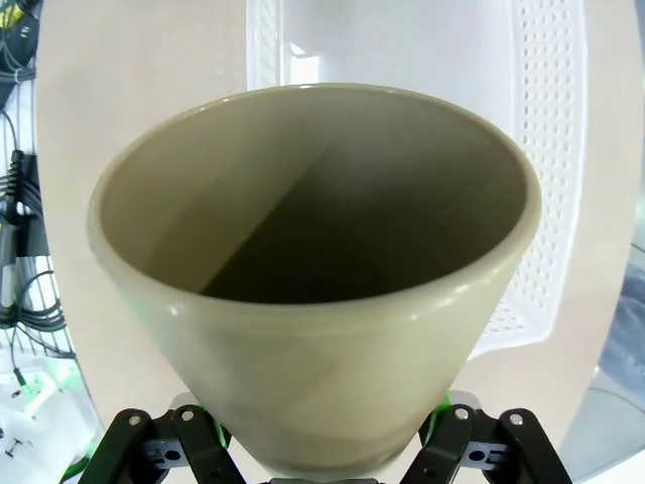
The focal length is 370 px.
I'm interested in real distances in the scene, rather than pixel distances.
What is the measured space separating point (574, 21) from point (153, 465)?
1.024ft

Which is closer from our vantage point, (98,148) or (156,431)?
(156,431)

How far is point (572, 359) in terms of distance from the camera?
348 mm

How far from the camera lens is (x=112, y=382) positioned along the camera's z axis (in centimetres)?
31.0

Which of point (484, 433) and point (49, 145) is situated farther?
point (49, 145)

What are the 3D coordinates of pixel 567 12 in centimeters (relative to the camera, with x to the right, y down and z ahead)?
(16.3, -16.2, 16.5)

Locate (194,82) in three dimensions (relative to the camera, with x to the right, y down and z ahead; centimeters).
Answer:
(-9.5, -12.5, 23.3)

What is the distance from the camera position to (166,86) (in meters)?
0.23

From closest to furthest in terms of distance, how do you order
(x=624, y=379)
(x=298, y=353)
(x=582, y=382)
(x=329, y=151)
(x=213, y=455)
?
(x=298, y=353) → (x=213, y=455) → (x=329, y=151) → (x=582, y=382) → (x=624, y=379)

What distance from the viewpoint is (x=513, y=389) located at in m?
0.35

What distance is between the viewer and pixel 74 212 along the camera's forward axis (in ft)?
0.83

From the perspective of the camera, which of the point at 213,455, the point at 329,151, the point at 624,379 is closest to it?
the point at 213,455

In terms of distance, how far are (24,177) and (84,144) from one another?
225mm

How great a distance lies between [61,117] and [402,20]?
27.9 cm

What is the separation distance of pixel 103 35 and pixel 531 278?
38.9 centimetres

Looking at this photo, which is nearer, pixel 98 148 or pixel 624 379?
pixel 98 148

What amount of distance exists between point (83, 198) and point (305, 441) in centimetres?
27.8

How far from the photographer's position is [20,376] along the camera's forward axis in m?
0.41

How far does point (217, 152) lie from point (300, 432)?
7.7cm

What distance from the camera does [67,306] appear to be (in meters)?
0.28

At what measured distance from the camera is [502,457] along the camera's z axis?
8.4 centimetres

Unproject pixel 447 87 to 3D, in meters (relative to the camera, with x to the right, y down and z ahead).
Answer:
(0.093, -0.127, 0.247)

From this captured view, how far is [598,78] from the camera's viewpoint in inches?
9.70
